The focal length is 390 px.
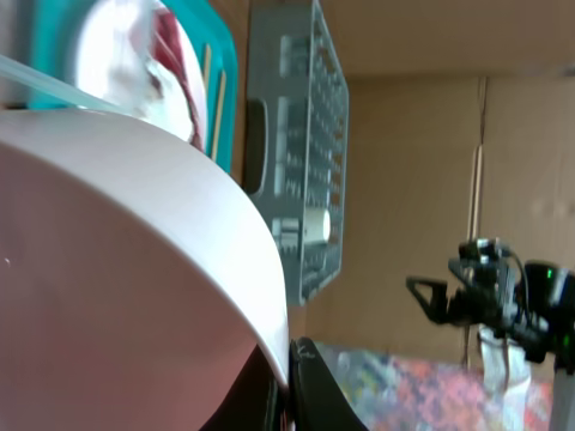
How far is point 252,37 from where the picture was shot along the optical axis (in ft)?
2.012

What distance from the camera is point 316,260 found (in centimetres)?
83.0

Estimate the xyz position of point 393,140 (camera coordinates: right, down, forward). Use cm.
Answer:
(30.0, -21.2, 110.4)

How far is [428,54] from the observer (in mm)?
959

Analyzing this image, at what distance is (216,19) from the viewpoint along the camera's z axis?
18.41 inches

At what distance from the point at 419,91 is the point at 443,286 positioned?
2.238 ft

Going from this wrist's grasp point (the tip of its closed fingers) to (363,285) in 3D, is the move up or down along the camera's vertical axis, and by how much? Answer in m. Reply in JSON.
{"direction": "down", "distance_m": 0.165}

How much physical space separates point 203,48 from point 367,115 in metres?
0.745

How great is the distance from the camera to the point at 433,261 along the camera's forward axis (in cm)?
106.2

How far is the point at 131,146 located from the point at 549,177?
46.12 inches

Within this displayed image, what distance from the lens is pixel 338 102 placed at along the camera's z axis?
3.339 feet

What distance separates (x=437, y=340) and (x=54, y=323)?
1.084 m

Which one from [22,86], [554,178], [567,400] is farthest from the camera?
[554,178]

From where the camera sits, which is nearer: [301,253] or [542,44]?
[301,253]

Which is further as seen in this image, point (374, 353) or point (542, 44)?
point (374, 353)

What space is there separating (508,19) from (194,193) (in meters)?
0.939

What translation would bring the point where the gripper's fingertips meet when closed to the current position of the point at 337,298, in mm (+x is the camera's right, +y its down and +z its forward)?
(144, 205, 1026)

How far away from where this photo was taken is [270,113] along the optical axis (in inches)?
23.87

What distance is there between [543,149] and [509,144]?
8.2 centimetres

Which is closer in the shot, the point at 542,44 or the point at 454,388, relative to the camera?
the point at 542,44

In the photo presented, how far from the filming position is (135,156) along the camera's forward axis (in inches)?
2.86

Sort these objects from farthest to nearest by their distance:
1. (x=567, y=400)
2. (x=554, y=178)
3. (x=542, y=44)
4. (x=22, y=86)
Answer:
(x=554, y=178) → (x=542, y=44) → (x=567, y=400) → (x=22, y=86)

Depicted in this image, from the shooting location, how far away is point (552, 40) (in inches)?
33.70

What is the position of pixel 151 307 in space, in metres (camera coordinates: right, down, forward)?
(-0.046, 0.031, 0.130)

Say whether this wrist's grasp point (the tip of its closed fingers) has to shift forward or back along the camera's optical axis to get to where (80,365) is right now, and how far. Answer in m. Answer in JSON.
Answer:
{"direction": "forward", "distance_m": 0.034}

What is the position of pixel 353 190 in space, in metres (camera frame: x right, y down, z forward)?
(0.191, -0.071, 1.125)

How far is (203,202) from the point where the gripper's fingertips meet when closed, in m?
0.044
